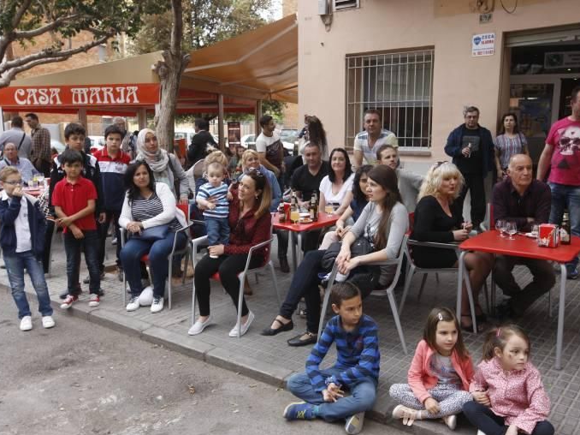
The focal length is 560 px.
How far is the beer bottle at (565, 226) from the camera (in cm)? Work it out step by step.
Edge pixels: (564, 212), (565, 244)
Real span ≈ 24.6 cm
Apparent span = sqrt((565 - 564)^2 + (244 - 212)^2) = 32 px
Depth = focal length * real span / apparent span = 560 * 24.6 / 32 = 430.5 cm
